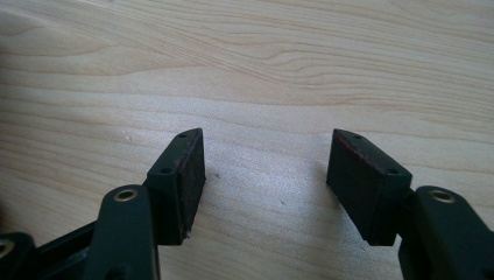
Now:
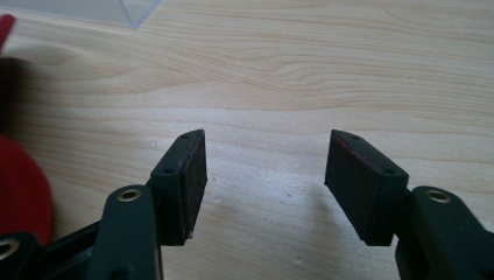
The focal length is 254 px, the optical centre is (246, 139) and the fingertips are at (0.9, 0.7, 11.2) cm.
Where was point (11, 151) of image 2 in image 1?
out of view
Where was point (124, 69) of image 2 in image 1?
[96, 46]
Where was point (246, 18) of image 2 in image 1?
out of view
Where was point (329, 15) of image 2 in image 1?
[331, 1]
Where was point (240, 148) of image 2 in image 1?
[229, 146]
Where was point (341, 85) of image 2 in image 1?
[343, 80]
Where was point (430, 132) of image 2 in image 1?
[436, 137]
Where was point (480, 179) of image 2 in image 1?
[488, 191]
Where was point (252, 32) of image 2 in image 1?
[246, 14]
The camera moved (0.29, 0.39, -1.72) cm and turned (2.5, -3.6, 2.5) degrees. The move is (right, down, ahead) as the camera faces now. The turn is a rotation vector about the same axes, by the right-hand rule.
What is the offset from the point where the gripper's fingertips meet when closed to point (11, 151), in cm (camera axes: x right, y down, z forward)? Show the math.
In image 1: out of view, so can't triangulate
Depth by eye: about 11.4 cm
Right of the camera: about -10.7 cm
Down from the camera: about 0.5 cm
From the fingertips = (right, down, depth) - fingertips = (-10.7, 0.5, 11.4) - (0.9, 0.7, 11.2) = (-11.6, -0.2, 0.2) cm
Would closing now pinch that exact spot? no
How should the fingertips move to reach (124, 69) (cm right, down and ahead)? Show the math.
In image 1: (96, 46)
Lens distortion: small
Corrected for the turn = (96, 46) rotated by (-2.5, 3.6, -2.5) degrees = (115, 67)
Shift in x = 115 - 124 = -9 px, too small to triangulate
Depth by eye: about 17.5 cm
Right of the camera = (x - centre x) * depth / focal length = (124 - 246) * 17.5 / 254 = -8.4 cm
Down from the camera = (y - centre y) * depth / focal length = (69 - 139) * 17.5 / 254 = -4.8 cm
From the fingertips = (right, down, depth) - fingertips = (-8.4, -4.8, 17.5) - (0.9, 0.7, 11.2) = (-9.3, -5.5, 6.3) cm
Would closing now pinch that exact spot? no
